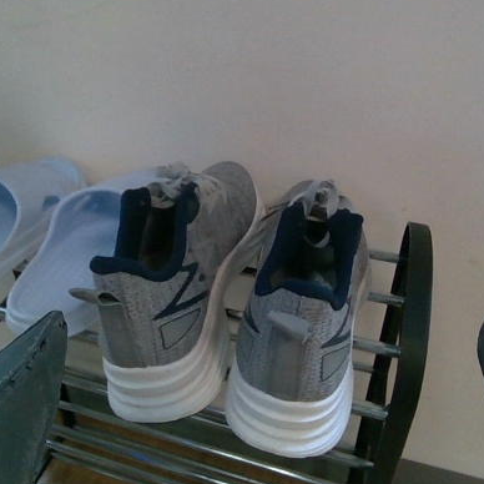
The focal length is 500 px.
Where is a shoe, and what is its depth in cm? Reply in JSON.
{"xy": [291, 378], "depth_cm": 27.9}
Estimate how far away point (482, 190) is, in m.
0.454
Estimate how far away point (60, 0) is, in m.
0.483
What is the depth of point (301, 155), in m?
0.489
